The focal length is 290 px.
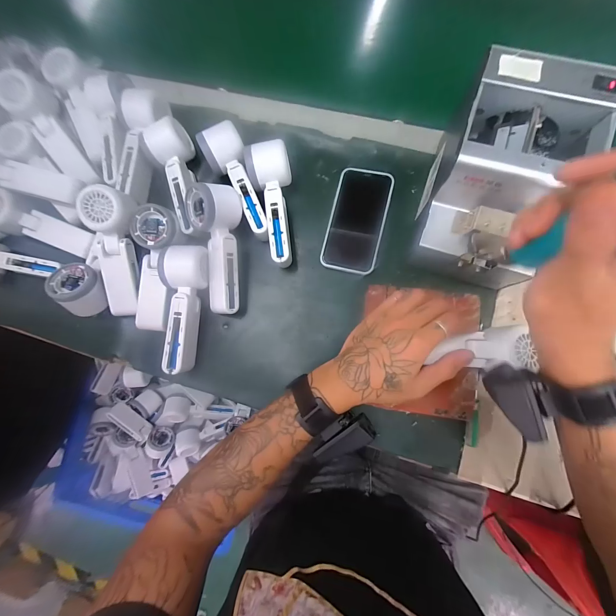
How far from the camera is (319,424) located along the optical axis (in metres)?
0.308

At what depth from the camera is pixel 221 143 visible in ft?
1.283

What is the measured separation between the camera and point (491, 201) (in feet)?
1.007

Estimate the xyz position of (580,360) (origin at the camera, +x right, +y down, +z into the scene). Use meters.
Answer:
(0.190, 0.036, 0.205)

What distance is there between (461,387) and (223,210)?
34.9cm

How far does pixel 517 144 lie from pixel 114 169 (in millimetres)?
489

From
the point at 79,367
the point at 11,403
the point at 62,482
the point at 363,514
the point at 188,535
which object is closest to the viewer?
the point at 188,535

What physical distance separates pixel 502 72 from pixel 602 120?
99 mm

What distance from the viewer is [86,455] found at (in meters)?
0.736

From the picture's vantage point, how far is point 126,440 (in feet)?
2.164

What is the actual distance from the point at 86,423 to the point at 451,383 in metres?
0.845

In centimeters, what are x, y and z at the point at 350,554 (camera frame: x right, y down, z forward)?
(6.4, 37.1, 44.1)

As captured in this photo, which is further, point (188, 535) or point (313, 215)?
point (313, 215)

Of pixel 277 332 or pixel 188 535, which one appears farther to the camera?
pixel 277 332

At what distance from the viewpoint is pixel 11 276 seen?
0.426 metres

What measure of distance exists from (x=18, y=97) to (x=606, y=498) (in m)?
0.772

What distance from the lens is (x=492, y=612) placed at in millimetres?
904

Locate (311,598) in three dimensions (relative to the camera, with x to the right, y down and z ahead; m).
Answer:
(0.003, 0.246, 0.248)

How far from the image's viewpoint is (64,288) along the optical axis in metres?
0.369

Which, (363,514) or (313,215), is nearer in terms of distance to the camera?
(313,215)

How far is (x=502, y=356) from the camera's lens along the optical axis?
0.312m

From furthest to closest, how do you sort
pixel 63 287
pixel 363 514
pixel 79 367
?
1. pixel 79 367
2. pixel 363 514
3. pixel 63 287

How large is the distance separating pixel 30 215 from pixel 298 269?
38.3 cm
